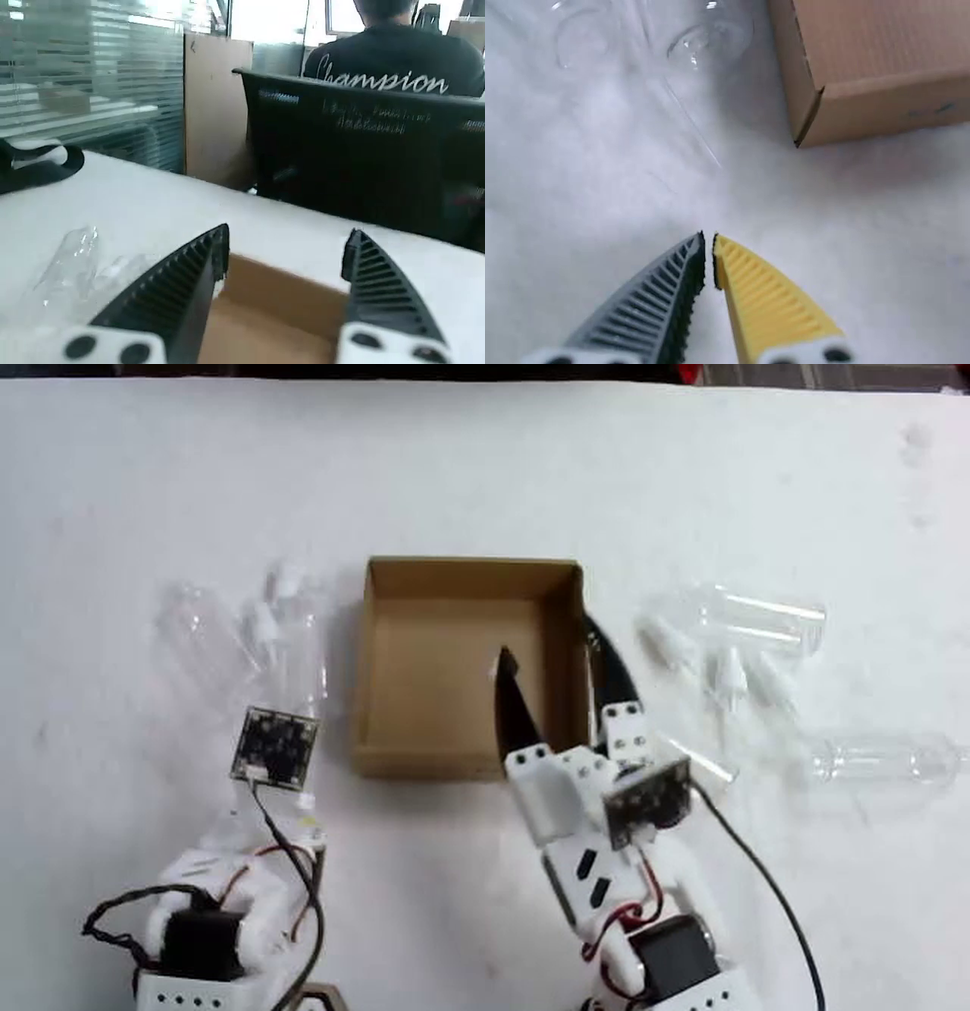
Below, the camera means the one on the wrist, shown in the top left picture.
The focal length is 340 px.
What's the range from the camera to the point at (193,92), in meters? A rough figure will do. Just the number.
1.03
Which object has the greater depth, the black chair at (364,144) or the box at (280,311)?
black chair
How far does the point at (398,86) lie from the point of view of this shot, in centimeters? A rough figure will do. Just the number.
57
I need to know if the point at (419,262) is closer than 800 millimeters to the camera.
Yes.
